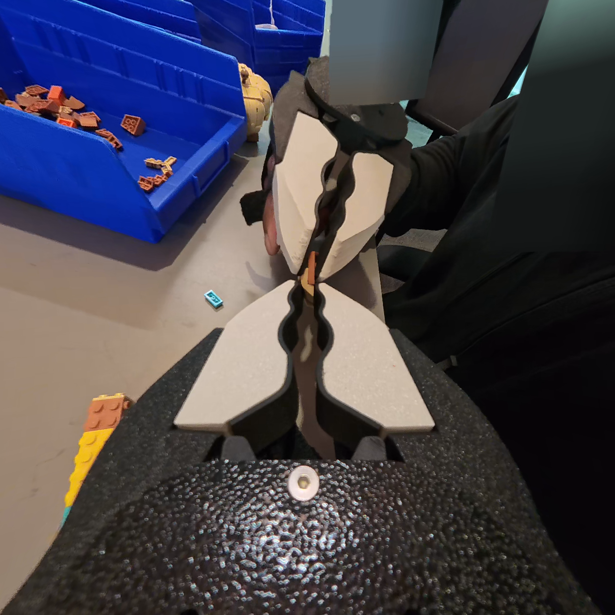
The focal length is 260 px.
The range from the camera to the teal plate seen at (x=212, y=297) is 0.227 m.
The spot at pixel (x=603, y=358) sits 0.123 m from the camera.
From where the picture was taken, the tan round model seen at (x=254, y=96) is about 0.323 m away.
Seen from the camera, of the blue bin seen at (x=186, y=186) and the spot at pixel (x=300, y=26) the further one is the spot at pixel (x=300, y=26).
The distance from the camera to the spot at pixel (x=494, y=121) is 0.294 m.
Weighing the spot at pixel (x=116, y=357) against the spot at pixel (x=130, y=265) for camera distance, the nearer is the spot at pixel (x=116, y=357).
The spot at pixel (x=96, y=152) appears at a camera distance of 0.168 m.
